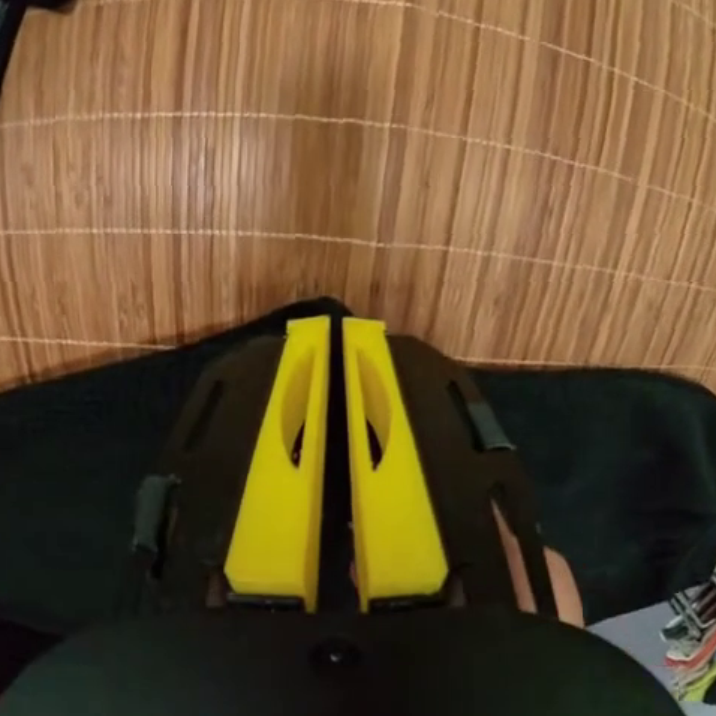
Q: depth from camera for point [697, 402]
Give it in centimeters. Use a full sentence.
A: Point [697, 402] has a depth from the camera of 29.6 centimeters.
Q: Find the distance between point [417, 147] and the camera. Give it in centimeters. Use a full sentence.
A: The distance from the camera to point [417, 147] is 22.1 centimeters.
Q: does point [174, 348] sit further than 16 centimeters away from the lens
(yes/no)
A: Yes
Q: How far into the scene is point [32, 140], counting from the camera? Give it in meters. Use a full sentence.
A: Looking through the camera, point [32, 140] is about 0.184 meters away.
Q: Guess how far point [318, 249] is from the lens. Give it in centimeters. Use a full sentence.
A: From the lens, point [318, 249] is about 24.2 centimeters away.
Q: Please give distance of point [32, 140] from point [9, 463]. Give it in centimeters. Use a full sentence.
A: The segment joining point [32, 140] and point [9, 463] has a length of 22.6 centimeters.
